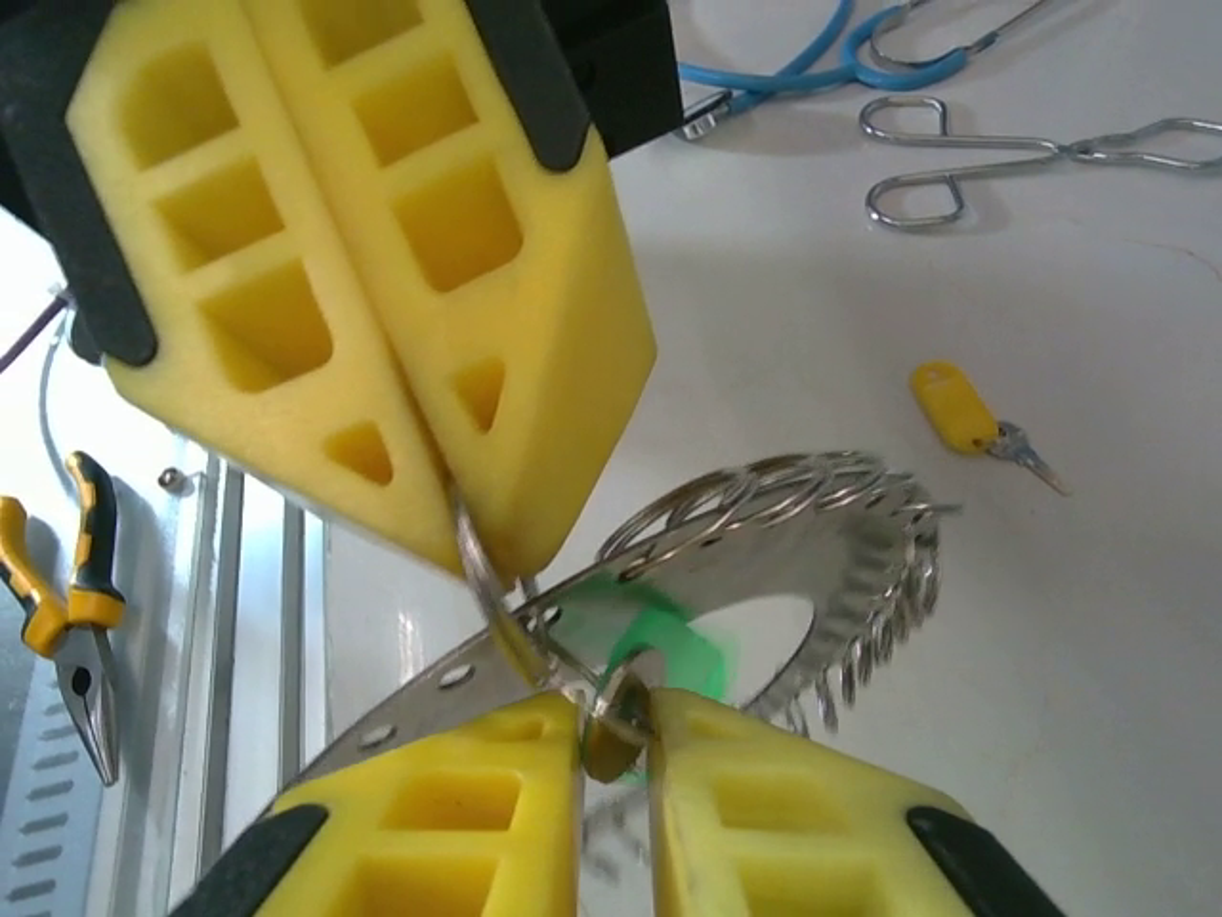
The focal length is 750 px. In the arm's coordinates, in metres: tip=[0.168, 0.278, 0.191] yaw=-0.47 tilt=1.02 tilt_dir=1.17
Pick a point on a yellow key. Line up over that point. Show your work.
Yellow key: pixel (948, 400)
Spot straight below the gripper: (680, 844)
Offset right in the image ≈ 0.119 m
Offset up in the image ≈ 0.164 m
Image right, in the arm's axes = (cos(yaw), sin(yaw)) = (cos(-0.47), sin(-0.47)) = (0.892, -0.453)
Image up, in the arm's axes = (-sin(yaw), cos(yaw)) = (0.453, 0.892)
Move = offset right · image right + offset up · image up = 0.119 · (0.892, -0.453) + 0.164 · (0.453, 0.892) = (0.180, 0.092) m
Target = tip + move = (0.168, 0.278) + (0.180, 0.092) = (0.348, 0.370) m
Length of the move = √(0.180² + 0.092²) = 0.202 m
Lined up before moving (within 0.02 m)? 0.202 ≥ 0.02, so no
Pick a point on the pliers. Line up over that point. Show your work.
Pliers: pixel (65, 631)
Spot straight below the gripper: (680, 844)
Offset right in the image ≈ -0.243 m
Offset up in the image ≈ 0.076 m
Image right, in the arm's axes = (cos(yaw), sin(yaw)) = (cos(-0.47), sin(-0.47)) = (0.892, -0.453)
Image up, in the arm's axes = (-sin(yaw), cos(yaw)) = (0.453, 0.892)
Move = offset right · image right + offset up · image up = -0.243 · (0.892, -0.453) + 0.076 · (0.453, 0.892) = (-0.182, 0.178) m
Target = tip + move = (0.168, 0.278) + (-0.182, 0.178) = (-0.014, 0.456) m
Length of the move = √((-0.182)² + 0.178²) = 0.255 m
Lined up before moving (within 0.02 m)? 0.255 ≥ 0.02, so no
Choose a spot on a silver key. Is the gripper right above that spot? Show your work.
Silver key: pixel (1012, 447)
Spot straight below the gripper: (680, 844)
Offset right in the image ≈ 0.140 m
Offset up in the image ≈ 0.140 m
Image right, in the arm's axes = (cos(yaw), sin(yaw)) = (cos(-0.47), sin(-0.47)) = (0.892, -0.453)
Image up, in the arm's axes = (-sin(yaw), cos(yaw)) = (0.453, 0.892)
Move = offset right · image right + offset up · image up = 0.140 · (0.892, -0.453) + 0.140 · (0.453, 0.892) = (0.188, 0.061) m
Target = tip + move = (0.168, 0.278) + (0.188, 0.061) = (0.356, 0.339) m
Length of the move = √(0.188² + 0.061²) = 0.198 m
Lined up (within 0.02 m)? 0.198 ≥ 0.02, so no
